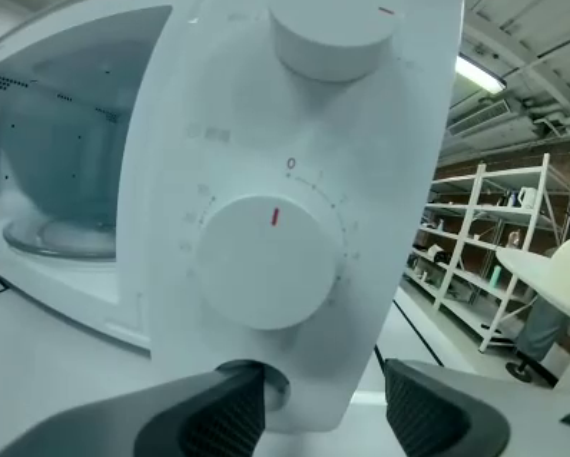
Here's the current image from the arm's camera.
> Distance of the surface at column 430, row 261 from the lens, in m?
About 2.96 metres.
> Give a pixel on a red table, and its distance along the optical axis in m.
This image doesn't seem to have a red table in it.
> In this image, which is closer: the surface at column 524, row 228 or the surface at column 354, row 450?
The surface at column 354, row 450.
